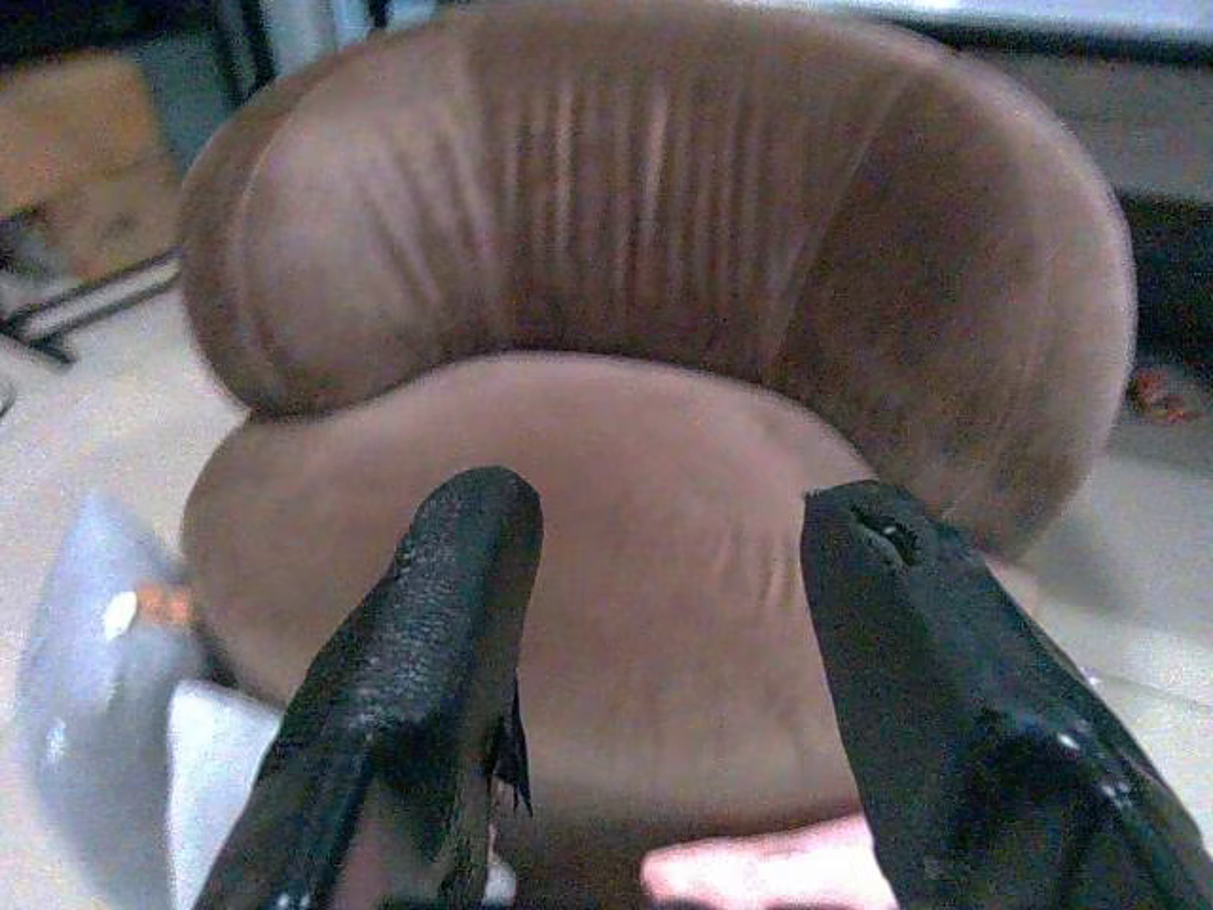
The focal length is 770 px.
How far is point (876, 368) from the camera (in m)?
0.717
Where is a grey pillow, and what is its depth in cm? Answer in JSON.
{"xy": [99, 677], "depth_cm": 55.6}
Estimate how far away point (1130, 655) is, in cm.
103.3
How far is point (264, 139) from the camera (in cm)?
72.1
